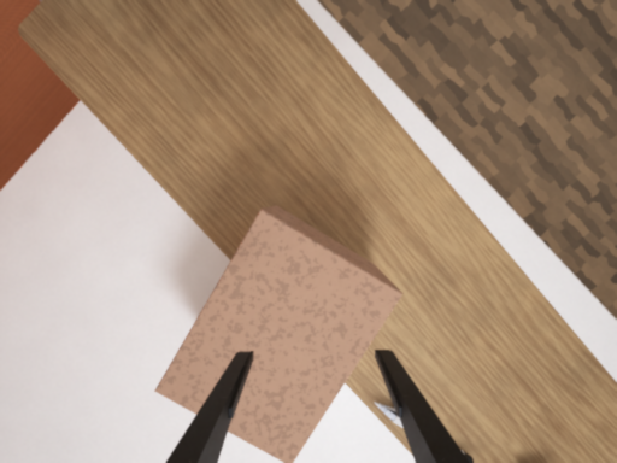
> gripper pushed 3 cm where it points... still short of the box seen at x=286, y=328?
Yes.
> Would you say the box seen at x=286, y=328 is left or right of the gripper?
Left.
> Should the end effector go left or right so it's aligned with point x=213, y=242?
Left.
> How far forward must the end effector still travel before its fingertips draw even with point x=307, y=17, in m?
0.153 m.
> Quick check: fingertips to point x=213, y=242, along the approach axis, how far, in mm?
150 mm.
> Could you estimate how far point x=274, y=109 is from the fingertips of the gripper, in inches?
8.6 in.
